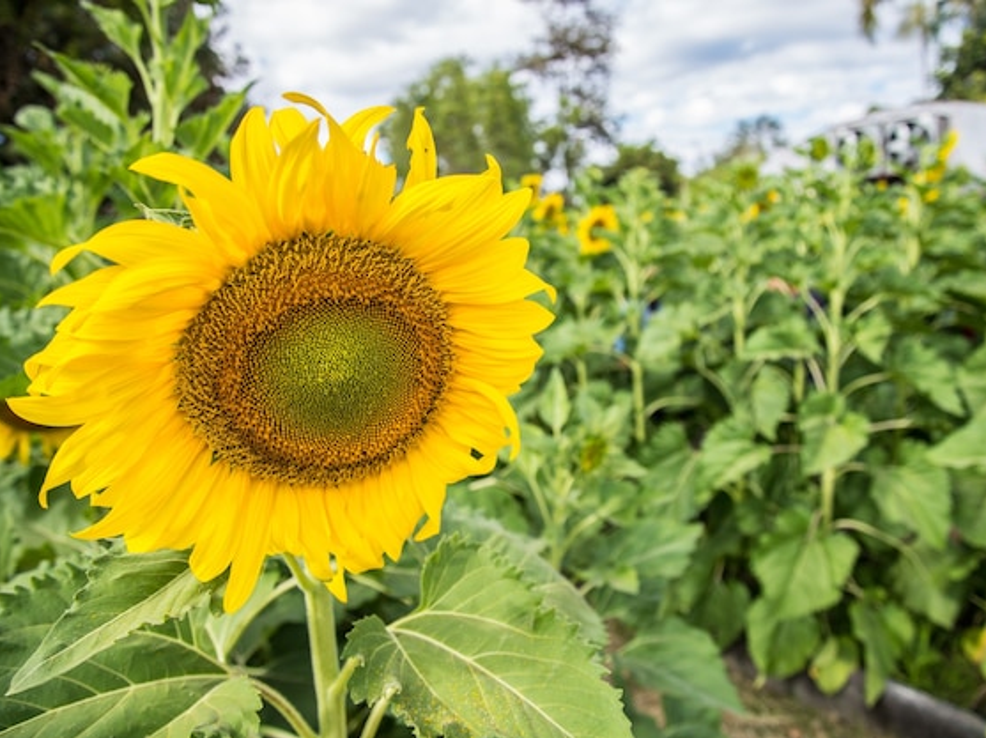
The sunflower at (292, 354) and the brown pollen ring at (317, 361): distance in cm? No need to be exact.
1 cm.
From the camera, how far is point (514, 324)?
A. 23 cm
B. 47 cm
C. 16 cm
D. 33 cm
B.
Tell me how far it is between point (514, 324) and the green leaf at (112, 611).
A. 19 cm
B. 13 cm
A.
